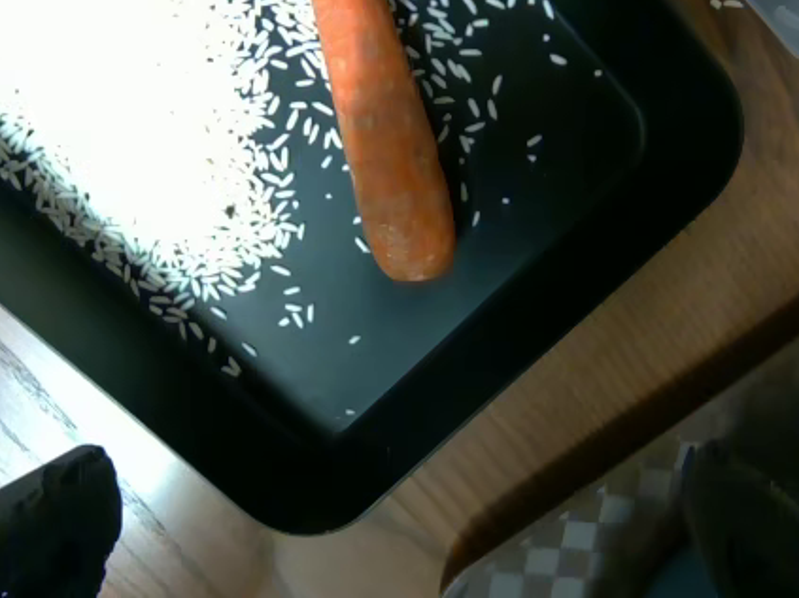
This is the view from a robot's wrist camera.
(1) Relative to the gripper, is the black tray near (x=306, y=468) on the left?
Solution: Yes
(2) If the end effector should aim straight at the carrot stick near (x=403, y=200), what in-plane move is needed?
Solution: Right by 0.002 metres, up by 0.008 metres
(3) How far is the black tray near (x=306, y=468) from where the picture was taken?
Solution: 0.217 metres
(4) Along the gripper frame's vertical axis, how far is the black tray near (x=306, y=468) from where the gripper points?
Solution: Down by 0.090 metres
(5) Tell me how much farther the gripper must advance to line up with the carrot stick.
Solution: 0.100 metres
